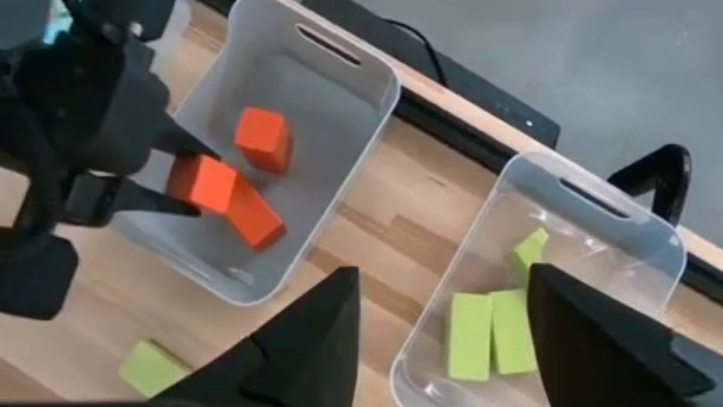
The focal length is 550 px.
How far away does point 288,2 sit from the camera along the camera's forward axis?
40.4 centimetres

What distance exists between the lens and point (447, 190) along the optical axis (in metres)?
0.456

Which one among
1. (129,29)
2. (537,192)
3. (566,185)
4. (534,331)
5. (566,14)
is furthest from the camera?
(566,14)

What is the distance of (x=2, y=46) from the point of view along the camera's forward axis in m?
0.184

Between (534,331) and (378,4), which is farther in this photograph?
(378,4)

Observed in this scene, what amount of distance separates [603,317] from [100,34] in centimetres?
24.2

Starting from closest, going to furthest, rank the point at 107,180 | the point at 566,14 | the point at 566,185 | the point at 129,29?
the point at 129,29
the point at 107,180
the point at 566,185
the point at 566,14

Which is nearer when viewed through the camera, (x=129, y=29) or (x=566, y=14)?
(x=129, y=29)

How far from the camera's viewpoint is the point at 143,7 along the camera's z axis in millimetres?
259

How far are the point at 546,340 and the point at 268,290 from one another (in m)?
0.367

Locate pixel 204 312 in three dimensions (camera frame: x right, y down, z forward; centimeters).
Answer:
(-12.2, 8.5, 43.9)

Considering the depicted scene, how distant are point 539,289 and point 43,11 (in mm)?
192

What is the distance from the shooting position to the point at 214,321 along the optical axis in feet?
1.436

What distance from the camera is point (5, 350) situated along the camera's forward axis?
1.422 feet

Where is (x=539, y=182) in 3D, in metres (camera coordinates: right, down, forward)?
(0.140, -0.017, 0.421)

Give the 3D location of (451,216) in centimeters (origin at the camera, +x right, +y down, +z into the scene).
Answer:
(7.5, 1.0, 45.2)

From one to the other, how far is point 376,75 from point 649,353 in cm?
37.0

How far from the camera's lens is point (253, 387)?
6.2 cm

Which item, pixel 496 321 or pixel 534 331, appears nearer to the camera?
pixel 534 331

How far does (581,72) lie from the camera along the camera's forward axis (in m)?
1.412

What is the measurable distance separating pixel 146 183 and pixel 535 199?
1.035ft

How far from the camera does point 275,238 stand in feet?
1.455

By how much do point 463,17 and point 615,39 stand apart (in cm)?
42.0
